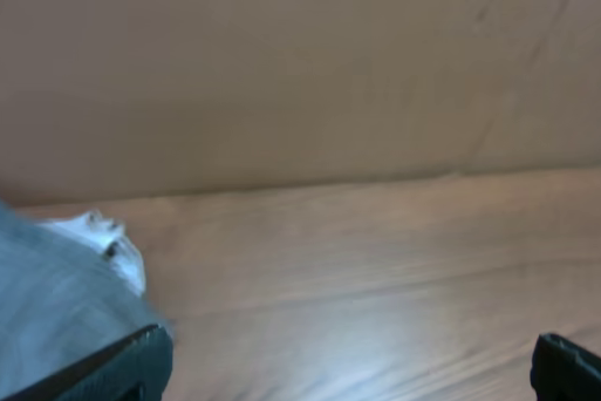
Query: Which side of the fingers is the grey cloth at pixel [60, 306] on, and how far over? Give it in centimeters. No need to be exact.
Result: left 23 centimetres
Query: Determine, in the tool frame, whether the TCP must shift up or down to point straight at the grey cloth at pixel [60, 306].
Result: down
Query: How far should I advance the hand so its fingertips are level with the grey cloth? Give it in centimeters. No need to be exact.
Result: 16 centimetres
